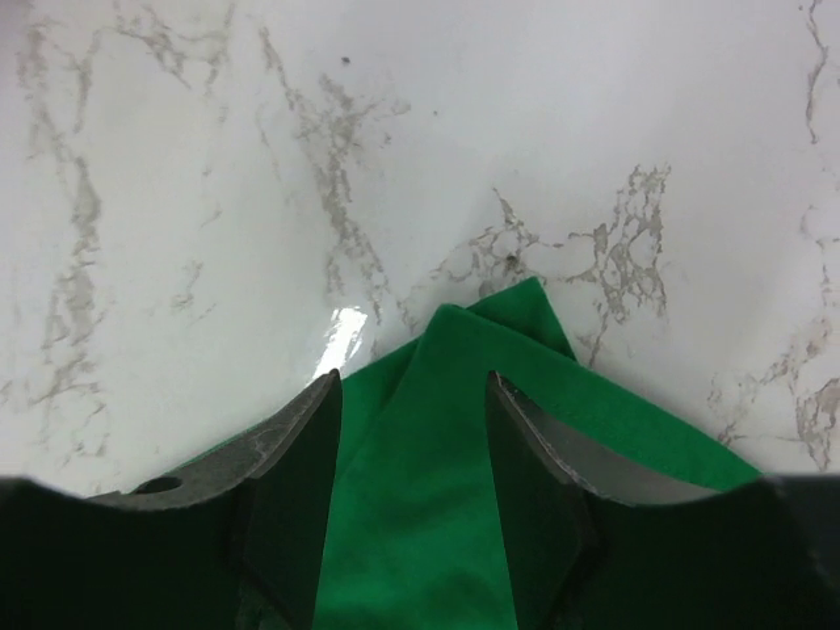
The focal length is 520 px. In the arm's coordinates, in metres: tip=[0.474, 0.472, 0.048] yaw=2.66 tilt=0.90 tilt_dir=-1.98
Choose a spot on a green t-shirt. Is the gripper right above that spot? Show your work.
Green t-shirt: at (432, 473)
Spot straight below the gripper: (417, 381)
Offset right in the image ≈ 0.005 m
Offset up in the image ≈ -0.030 m
Image right, in the arm's axes = (cos(yaw), sin(yaw)) = (cos(2.66), sin(2.66)) = (-0.886, 0.463)
Image up, in the arm's axes = (-sin(yaw), cos(yaw)) = (-0.463, -0.886)
Move = offset right * image right + offset up * image up = 0.005 * (-0.886, 0.463) + (-0.030) * (-0.463, -0.886) = (0.009, 0.029) m
New position = tip + move = (0.474, 0.472) + (0.009, 0.029) = (0.483, 0.501) m
Distance to move = sqrt(0.009^2 + 0.029^2) = 0.030 m
Lined up (within 0.02 m)? 0.030 >= 0.02, so no
